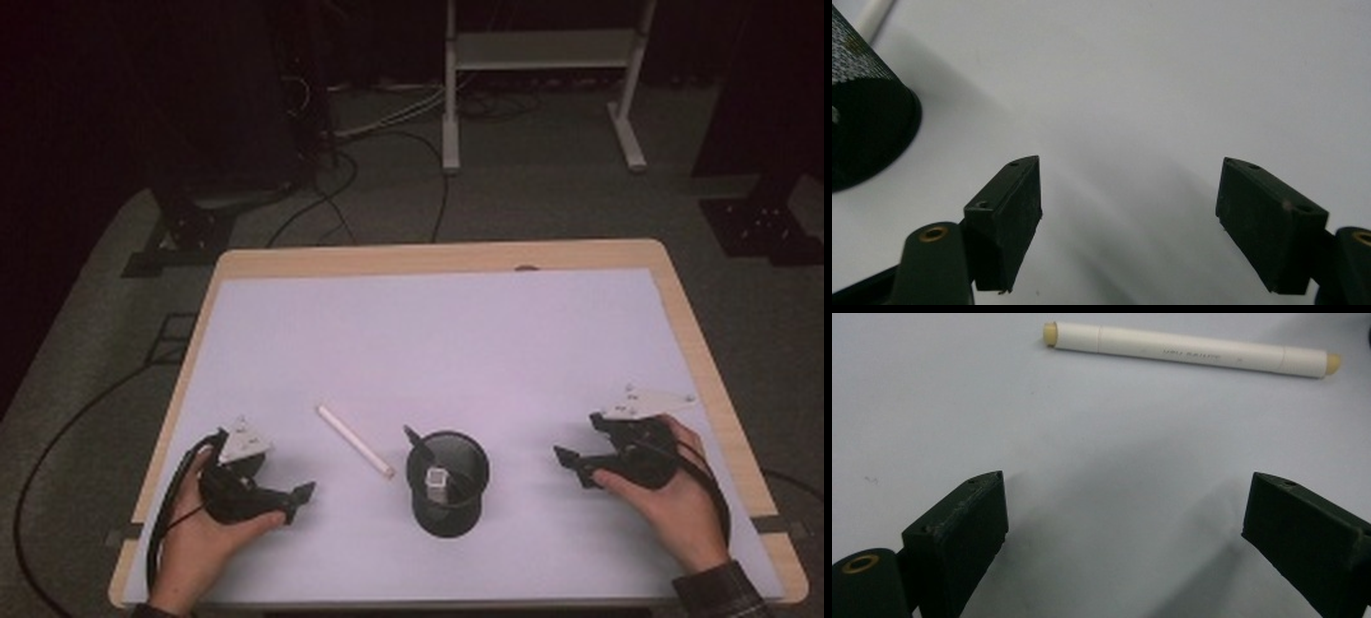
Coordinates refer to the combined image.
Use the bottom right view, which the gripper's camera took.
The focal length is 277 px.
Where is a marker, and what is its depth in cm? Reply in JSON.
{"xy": [1187, 349], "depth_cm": 13.6}
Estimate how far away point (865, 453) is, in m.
0.119
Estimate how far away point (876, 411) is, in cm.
12.9
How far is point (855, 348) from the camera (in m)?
0.147
